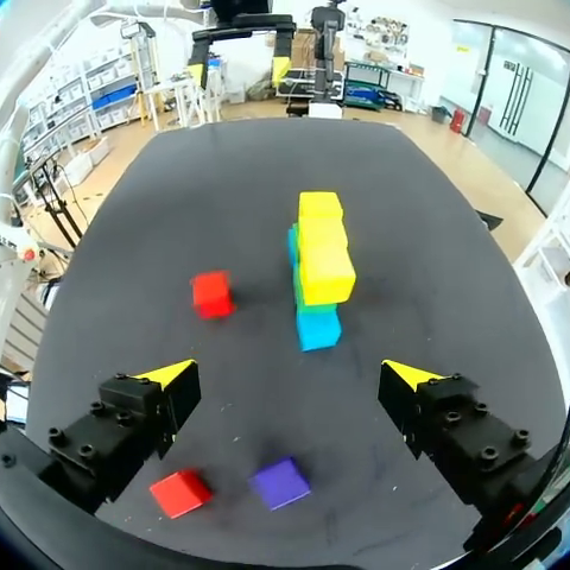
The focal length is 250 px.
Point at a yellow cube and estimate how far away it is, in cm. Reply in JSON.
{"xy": [329, 276], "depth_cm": 15.2}
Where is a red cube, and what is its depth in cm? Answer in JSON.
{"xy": [213, 303], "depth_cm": 21.1}
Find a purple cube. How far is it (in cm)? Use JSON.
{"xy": [279, 483], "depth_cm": 12.1}
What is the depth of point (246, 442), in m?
0.162
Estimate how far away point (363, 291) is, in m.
0.252
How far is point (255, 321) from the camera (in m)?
0.228
